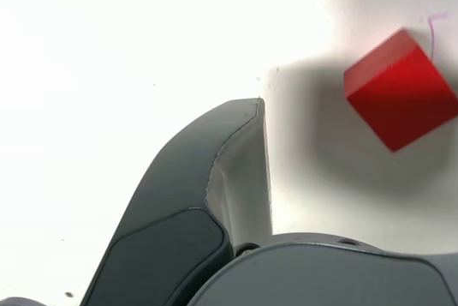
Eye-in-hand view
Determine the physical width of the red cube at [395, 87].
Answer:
3.8 cm
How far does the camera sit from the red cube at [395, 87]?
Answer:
15.5 cm
